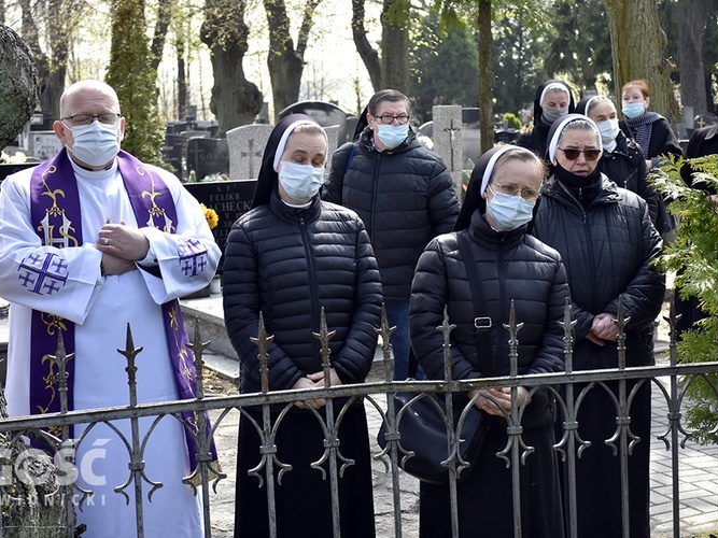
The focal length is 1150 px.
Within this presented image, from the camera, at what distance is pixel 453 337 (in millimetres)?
4096

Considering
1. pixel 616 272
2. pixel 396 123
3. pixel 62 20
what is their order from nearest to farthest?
pixel 616 272 → pixel 396 123 → pixel 62 20

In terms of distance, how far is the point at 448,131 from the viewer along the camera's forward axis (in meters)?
14.4

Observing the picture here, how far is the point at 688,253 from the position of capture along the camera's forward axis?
4.17 meters

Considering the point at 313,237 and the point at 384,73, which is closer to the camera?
the point at 313,237

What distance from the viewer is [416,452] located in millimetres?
3759

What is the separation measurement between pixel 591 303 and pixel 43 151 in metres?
18.9

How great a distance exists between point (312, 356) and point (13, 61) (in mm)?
1570

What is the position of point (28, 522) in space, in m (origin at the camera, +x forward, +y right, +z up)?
(3.30, -0.95, -0.73)

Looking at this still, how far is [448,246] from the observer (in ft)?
13.6

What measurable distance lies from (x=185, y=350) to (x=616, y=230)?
1896 mm

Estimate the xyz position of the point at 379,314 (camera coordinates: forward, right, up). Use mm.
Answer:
(4481, 80, -179)

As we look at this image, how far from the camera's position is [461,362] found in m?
4.00

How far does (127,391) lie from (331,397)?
49.0 inches

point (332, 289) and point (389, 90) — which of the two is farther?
point (389, 90)

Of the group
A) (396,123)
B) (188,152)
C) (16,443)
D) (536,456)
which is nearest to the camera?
(16,443)

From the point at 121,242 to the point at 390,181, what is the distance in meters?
2.32

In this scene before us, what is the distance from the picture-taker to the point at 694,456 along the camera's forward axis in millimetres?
6304

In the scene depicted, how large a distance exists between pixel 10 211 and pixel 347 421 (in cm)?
148

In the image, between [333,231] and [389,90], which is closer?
[333,231]

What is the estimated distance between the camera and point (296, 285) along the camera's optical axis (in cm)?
433

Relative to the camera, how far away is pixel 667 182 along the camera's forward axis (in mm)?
4296

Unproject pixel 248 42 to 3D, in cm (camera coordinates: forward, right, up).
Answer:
(2998, -290, 594)
